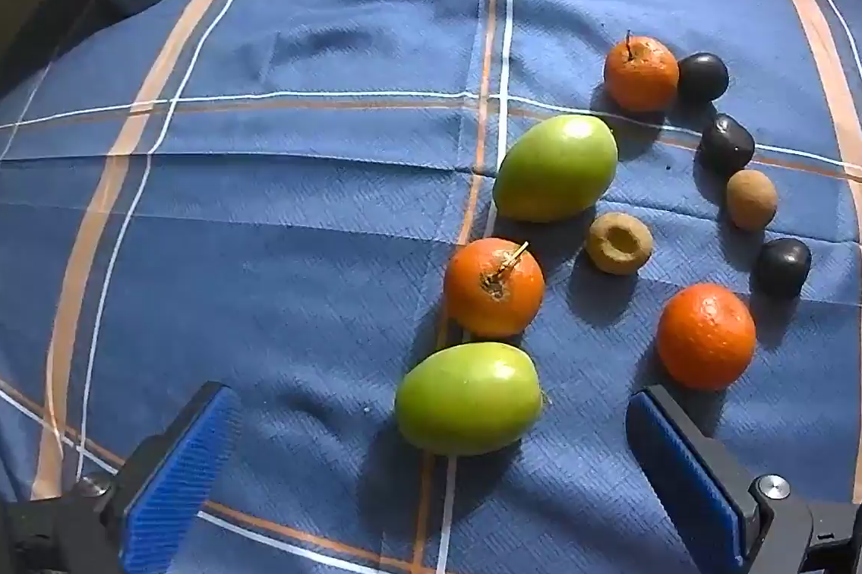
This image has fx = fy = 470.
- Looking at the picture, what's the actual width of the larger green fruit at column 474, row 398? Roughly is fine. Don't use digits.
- Five centimetres
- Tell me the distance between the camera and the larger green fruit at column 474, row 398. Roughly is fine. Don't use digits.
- Fourteen centimetres
